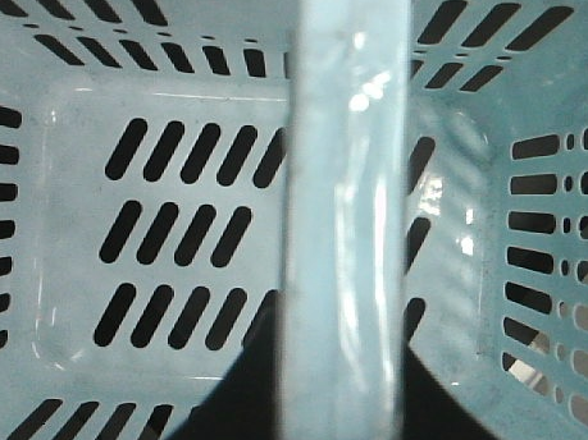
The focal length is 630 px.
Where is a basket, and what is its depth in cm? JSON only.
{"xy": [109, 77], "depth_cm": 30.0}
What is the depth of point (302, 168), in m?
0.076
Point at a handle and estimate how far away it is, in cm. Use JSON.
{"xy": [340, 339], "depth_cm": 7.3}
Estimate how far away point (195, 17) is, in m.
0.215
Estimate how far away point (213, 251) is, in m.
0.309
